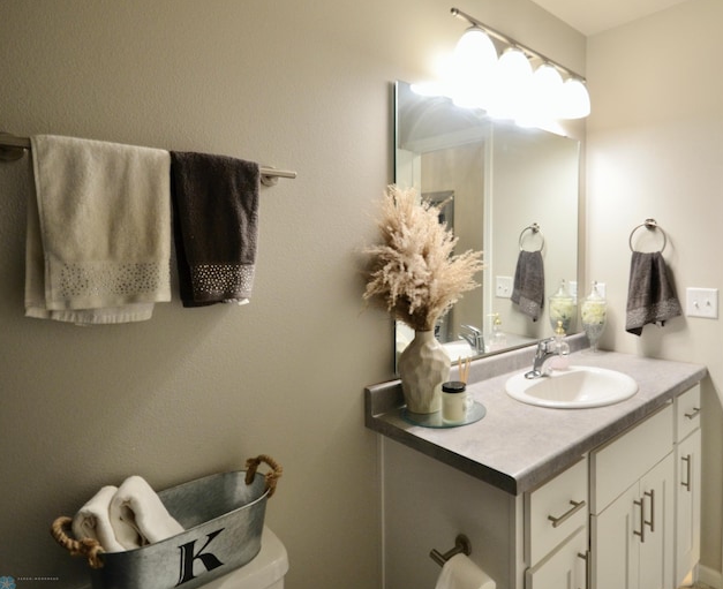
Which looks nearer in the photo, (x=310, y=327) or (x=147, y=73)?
(x=147, y=73)

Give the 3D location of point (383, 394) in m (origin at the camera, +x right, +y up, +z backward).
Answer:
(0.07, -0.31, -1.41)

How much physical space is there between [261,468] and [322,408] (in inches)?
9.0

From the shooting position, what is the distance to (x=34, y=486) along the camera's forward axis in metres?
0.90

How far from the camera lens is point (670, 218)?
1929 mm

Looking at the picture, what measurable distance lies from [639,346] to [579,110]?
1081 mm

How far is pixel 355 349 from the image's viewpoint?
4.49ft

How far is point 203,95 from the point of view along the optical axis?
1.06m

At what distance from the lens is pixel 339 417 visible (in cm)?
134

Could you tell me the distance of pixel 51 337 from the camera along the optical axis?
902 mm

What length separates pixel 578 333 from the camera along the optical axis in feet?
7.13

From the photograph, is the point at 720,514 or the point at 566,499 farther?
the point at 720,514

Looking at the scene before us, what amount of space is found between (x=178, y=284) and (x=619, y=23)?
2.22 meters

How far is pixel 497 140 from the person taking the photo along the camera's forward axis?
176 centimetres

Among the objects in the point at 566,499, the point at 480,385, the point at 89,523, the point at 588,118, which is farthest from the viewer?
the point at 588,118

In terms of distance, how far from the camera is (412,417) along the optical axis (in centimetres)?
133

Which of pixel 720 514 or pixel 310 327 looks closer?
pixel 310 327

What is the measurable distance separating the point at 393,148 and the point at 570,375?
1.10 m

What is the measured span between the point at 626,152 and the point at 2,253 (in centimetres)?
231

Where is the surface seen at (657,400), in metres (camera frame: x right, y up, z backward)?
(0.97, -0.35, -1.48)

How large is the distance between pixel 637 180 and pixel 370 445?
1666mm

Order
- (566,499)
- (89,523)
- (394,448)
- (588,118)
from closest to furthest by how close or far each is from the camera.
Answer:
(89,523) → (566,499) → (394,448) → (588,118)

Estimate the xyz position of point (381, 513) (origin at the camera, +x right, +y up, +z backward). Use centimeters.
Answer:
(6, -71, -145)
